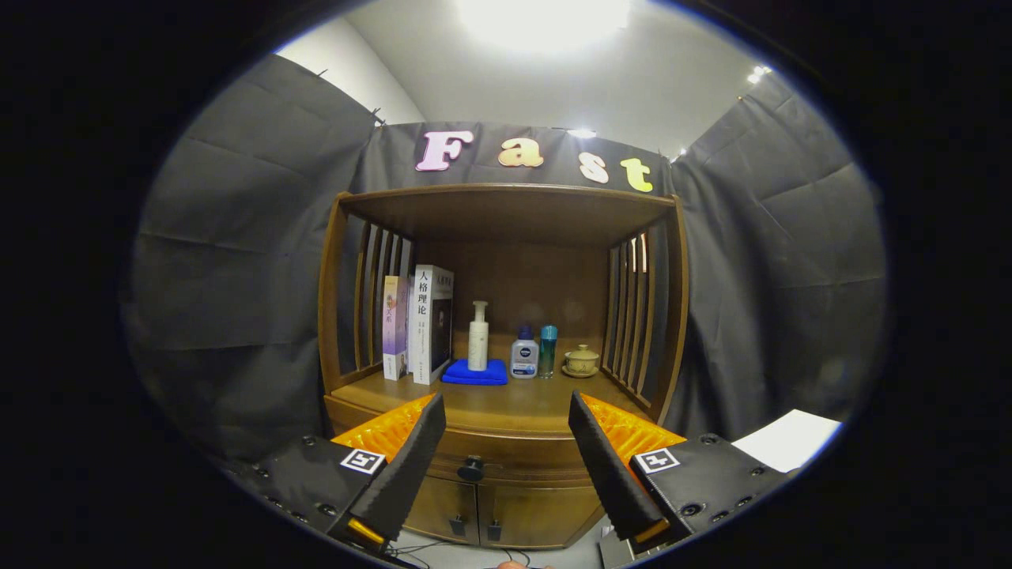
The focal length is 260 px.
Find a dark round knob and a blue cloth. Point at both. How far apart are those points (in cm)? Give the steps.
Dark round knob: pixel (469, 471), depth ≈ 26.8 cm
Blue cloth: pixel (458, 374), depth ≈ 50.5 cm
Gap across the image ≈ 10.0 cm
Depth gap = 50.5 - 26.8 = 23.7 cm
Straight-line distance = sqrt(gap across the image^2 + depth gap^2) = sqrt(10.0^2 + 23.7^2) = 25.7 cm
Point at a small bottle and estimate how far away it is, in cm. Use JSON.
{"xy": [525, 346], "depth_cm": 55.3}
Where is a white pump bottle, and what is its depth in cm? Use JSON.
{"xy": [479, 326], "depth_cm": 56.8}
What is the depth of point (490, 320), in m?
0.668
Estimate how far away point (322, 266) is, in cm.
33.8
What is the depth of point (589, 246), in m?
0.641
